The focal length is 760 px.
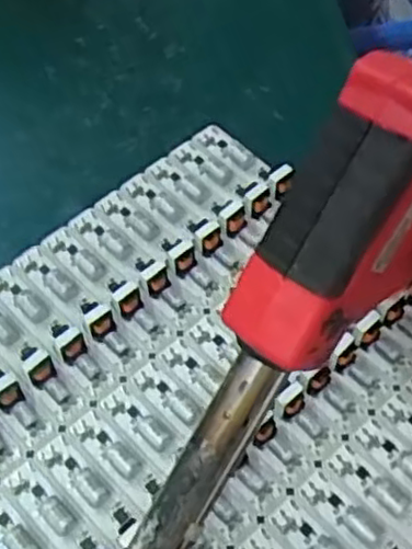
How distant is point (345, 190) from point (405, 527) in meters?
0.14

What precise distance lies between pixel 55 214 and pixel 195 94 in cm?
9.7

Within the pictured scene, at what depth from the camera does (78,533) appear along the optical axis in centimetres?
26.2

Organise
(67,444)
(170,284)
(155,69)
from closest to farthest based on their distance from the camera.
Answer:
(67,444), (170,284), (155,69)

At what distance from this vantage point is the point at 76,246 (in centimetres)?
33.0

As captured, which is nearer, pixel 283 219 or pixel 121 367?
pixel 283 219

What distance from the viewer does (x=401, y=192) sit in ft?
0.62

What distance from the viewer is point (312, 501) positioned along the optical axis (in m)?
0.27

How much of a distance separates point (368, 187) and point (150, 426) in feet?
0.44

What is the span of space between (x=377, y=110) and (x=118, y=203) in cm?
17.5

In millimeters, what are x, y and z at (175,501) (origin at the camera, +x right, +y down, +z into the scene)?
(-9, 65, 215)

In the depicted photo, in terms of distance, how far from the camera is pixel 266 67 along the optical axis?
395 mm

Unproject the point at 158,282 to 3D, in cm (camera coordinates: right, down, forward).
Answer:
(-2.0, 0.3, 31.2)

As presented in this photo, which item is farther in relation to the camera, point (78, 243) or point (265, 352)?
point (78, 243)

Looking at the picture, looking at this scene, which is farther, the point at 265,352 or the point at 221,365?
the point at 221,365

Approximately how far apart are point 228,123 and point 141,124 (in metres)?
0.04

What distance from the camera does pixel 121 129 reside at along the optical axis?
36.7 cm

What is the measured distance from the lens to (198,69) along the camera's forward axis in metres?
0.39

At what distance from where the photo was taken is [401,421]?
0.29 metres

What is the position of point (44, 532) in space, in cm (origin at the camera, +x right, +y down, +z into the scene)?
(-5.6, 9.0, 26.2)

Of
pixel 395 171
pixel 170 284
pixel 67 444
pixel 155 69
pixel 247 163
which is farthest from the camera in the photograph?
pixel 155 69

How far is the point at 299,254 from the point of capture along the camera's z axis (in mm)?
194

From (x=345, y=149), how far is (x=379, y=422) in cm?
13.5
